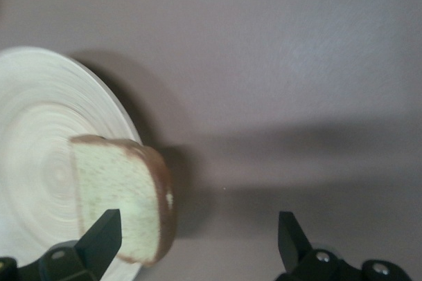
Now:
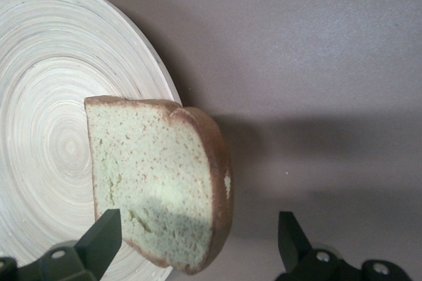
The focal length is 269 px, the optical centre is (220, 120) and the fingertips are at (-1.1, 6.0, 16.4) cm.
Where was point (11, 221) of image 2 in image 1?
[6, 238]
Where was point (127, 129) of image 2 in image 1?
[101, 162]
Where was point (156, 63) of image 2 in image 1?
[121, 113]
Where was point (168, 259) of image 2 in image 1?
[133, 256]
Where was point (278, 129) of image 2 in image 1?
[215, 154]
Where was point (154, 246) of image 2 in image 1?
[124, 247]
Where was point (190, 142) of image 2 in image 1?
[143, 171]
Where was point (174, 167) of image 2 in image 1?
[134, 189]
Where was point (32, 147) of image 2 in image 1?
[26, 175]
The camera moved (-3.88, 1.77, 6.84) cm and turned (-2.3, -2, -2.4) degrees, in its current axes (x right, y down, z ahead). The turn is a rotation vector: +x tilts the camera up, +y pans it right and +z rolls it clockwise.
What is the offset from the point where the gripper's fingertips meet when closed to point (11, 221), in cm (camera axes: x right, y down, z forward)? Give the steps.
In image 1: (6, 238)
Lens distortion: small
Corrected for the turn = (6, 238) rotated by (2.3, 2, 2.4) degrees = (20, 214)
Shift in x = 20 − 11 = 9 px, too small to triangulate
Depth by eye ≈ 29.2 cm
Right of the camera ≈ -22.9 cm
Down from the camera ≈ 11.1 cm
Offset = (right, down, depth) − fingertips = (-22.9, 11.1, 29.2) − (-1.1, 6.0, 16.4) = (-21.8, 5.1, 12.8) cm
Between the fingers? no
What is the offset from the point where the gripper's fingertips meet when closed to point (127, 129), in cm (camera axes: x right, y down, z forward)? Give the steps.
In image 1: (101, 162)
Lens distortion: small
Corrected for the turn = (101, 162) rotated by (2.3, 2, 2.4) degrees = (111, 146)
Shift in y = 146 − 129 = 17 px
Pixels from centre = 146 − 120 = 26 px
Depth = (focal length × move down − pixels from centre × move ahead) / shift = (269 × 1.77 − 26 × 6.84) / 17 = (476.13 − 177.84) / 17 = 298.29 / 17 = 17.5 cm
Right of the camera = (x − centre x) × depth / focal length = (127 − 220) × 17.5 / 269 = -6.1 cm
Down from the camera = (y − centre y) × depth / focal length = (129 − 120) × 17.5 / 269 = 0.6 cm
Offset = (right, down, depth) − fingertips = (-6.1, 0.6, 17.5) − (-1.1, 6.0, 16.4) = (-5.0, -5.4, 1.1) cm
Between the fingers? no
